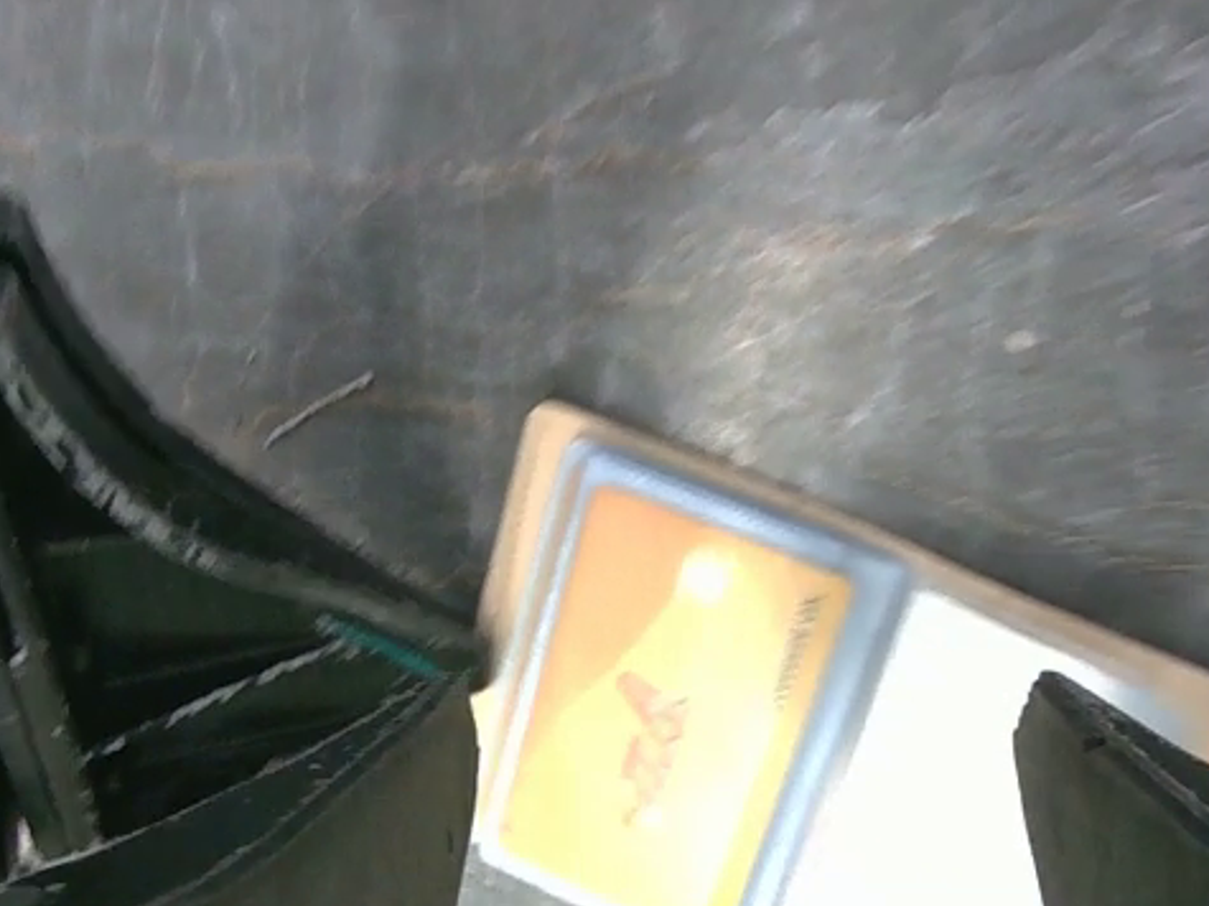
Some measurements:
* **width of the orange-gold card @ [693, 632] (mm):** 56
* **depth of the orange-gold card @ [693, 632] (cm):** 21.3
